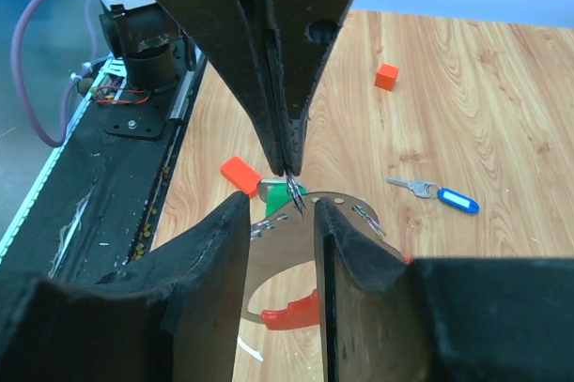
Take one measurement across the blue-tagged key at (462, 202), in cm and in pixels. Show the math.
Physical span ≈ 5.0 cm
Endpoints: (437, 191), (478, 209)
Span in pixels = √((478 - 437)² + (209 - 191)²) = 45 px
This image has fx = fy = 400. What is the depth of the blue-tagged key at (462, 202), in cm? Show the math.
Depth = focal length · physical span / span in pixels = 400 · 5.0 / 45 = 44.4 cm
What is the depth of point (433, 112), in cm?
55.7
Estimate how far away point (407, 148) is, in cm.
51.2
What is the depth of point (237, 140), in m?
0.503
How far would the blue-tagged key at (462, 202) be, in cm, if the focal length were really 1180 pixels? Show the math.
Depth = focal length · physical span / span in pixels = 1180 · 5.0 / 45 = 131.1 cm
